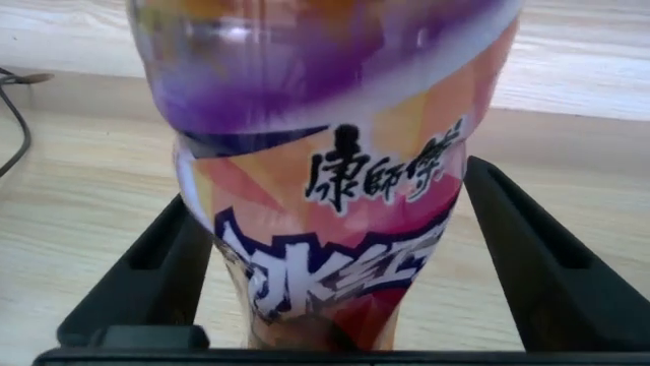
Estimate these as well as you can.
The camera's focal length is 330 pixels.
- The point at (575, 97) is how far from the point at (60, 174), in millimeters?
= 538
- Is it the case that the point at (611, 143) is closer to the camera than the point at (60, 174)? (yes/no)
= no
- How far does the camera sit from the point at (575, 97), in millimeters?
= 386
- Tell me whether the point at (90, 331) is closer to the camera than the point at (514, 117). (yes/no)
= yes
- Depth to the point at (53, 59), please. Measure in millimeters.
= 511
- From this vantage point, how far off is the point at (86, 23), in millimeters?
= 465
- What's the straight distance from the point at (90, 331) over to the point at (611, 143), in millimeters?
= 454
